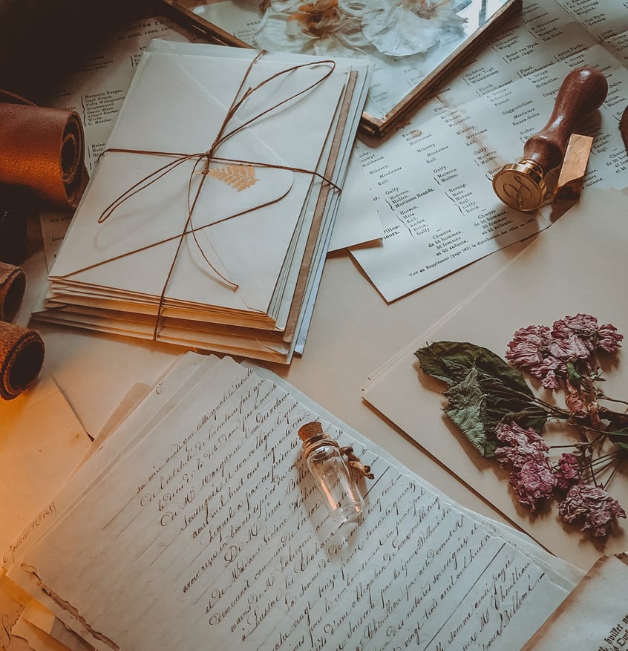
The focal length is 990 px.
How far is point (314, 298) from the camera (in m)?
0.49
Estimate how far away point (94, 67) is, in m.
0.57
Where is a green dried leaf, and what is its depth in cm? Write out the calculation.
Position in the image: (480, 392)
Endpoints: (427, 346), (540, 430)
Apparent span = sqrt((540 - 427)^2 + (430 - 346)^2) = 141 px
Physical span: about 6.4 cm
Depth = focal length * physical span / apparent span = 990 * 6.4 / 141 = 44.9 cm
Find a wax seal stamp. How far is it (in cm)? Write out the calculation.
Position in the image: (551, 140)
Endpoints: (508, 204), (597, 70)
Apparent span = sqrt((597 - 508)^2 + (204 - 70)^2) = 161 px
Physical span: about 8.1 cm
Depth = focal length * physical span / apparent span = 990 * 8.1 / 161 = 49.8 cm
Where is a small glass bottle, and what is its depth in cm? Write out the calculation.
Position in the image: (330, 473)
Endpoints: (306, 423), (352, 519)
Apparent span = sqrt((352 - 306)^2 + (519 - 423)^2) = 106 px
Physical span: about 4.7 cm
Depth = focal length * physical span / apparent span = 990 * 4.7 / 106 = 43.9 cm
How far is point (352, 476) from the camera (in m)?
0.44
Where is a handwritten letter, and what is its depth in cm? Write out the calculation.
Position in the image: (273, 544)
Endpoints: (61, 518), (563, 589)
Apparent span = sqrt((563 - 61)^2 + (589 - 518)^2) = 507 px
Physical span: about 21.7 cm
Depth = focal length * physical span / apparent span = 990 * 21.7 / 507 = 42.4 cm
